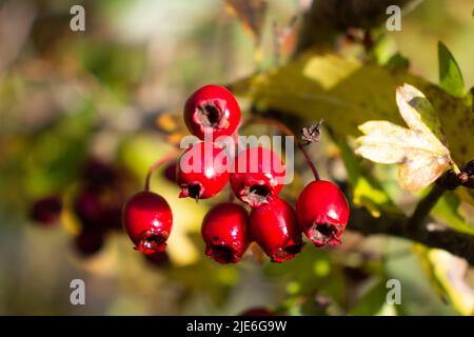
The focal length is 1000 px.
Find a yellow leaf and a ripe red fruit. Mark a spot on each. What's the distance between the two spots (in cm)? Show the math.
Yellow leaf: at (408, 141), depth: about 17.9 cm
Ripe red fruit: at (322, 213), depth: about 17.5 cm
Difference in the image plane: about 2.0 cm
Depth difference = 17.9 - 17.5 = 0.4 cm
Distance = sqrt(difference in the image plane^2 + depth difference^2) = sqrt(2.0^2 + 0.4^2) = 2.0 cm
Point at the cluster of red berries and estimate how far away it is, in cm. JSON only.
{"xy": [244, 184], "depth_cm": 17.8}
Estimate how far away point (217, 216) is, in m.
0.19
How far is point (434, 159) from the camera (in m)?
0.18
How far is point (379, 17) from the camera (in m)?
0.21
